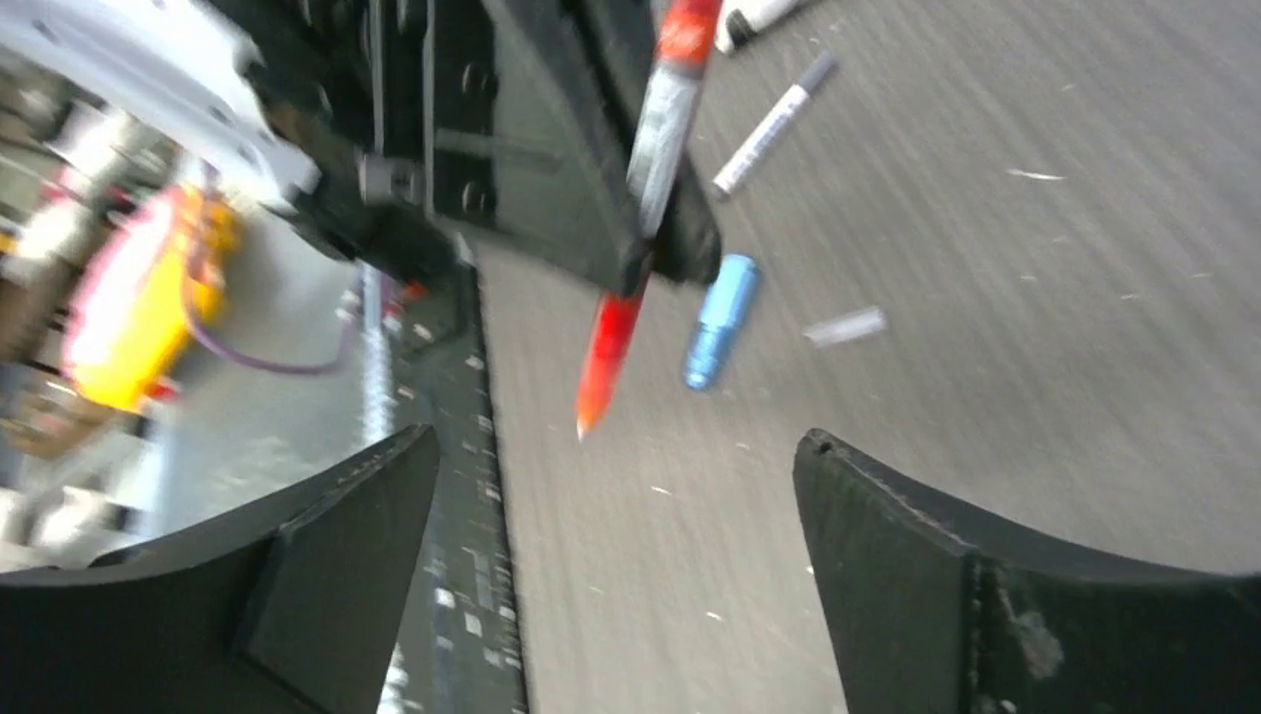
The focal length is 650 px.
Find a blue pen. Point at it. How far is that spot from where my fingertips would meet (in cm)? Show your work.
Where the fingertips would meet: at (609, 443), depth: about 14.9 cm
Blue pen: at (729, 298), depth: about 39.5 cm
Forward = object depth - fingertip depth = 39.5 - 14.9 = 24.6 cm
Right of the fingertips: about 6.8 cm
Down from the fingertips: about -5.9 cm
Distance = sqrt(forward^2 + right^2 + down^2) = sqrt(24.6^2 + 6.8^2 + (-5.9)^2) = 26.2 cm
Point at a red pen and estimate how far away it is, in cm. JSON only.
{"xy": [646, 182], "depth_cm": 12.6}
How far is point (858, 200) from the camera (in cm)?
38.8
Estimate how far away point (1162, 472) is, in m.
0.268
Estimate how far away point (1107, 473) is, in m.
0.278
